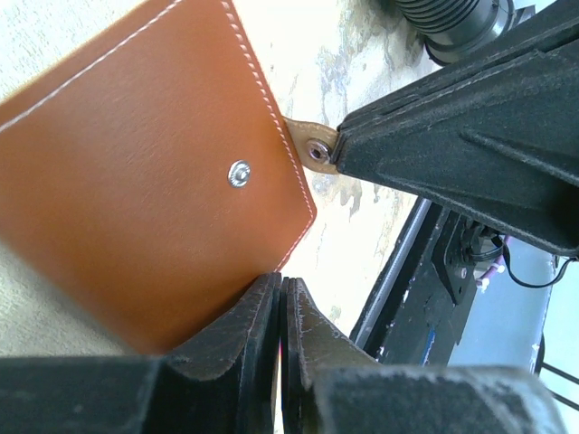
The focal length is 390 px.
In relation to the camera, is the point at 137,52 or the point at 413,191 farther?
the point at 413,191

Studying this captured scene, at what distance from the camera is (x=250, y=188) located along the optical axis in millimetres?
126

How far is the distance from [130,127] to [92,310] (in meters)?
0.05

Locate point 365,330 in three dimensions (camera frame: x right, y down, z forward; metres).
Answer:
(0.047, 0.070, 0.238)

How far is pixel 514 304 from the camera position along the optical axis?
52.8 centimetres

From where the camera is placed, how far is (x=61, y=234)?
92 millimetres

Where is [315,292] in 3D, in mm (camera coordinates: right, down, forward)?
(13, 38, 194)

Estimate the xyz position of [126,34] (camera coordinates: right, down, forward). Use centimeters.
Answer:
(-4.0, -4.4, 9.6)

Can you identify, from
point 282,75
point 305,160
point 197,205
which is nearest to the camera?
point 197,205

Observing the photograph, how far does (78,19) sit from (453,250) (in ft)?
0.95

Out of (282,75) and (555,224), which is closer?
(555,224)

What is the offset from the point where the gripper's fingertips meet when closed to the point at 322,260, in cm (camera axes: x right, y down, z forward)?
(2.0, -0.3, 4.9)

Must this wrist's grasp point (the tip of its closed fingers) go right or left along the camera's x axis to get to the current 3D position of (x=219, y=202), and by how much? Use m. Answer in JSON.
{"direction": "left", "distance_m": 0.018}

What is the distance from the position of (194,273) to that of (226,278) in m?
0.01

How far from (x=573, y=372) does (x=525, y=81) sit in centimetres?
280.1

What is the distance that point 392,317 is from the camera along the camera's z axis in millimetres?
259

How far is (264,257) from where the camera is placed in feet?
0.46

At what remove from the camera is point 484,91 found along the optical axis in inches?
3.78

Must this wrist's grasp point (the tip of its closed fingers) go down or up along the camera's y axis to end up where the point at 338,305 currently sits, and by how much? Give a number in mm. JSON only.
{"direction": "down", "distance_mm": 23}

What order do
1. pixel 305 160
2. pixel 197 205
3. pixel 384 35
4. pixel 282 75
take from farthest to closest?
pixel 384 35 > pixel 282 75 > pixel 305 160 > pixel 197 205

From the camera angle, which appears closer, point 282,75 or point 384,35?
point 282,75

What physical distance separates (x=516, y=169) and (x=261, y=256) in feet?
0.28

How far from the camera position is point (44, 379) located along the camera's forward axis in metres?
0.03

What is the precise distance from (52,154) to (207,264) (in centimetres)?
5.1

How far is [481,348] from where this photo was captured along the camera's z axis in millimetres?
415

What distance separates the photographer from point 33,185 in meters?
0.09

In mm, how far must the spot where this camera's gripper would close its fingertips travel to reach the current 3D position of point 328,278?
60
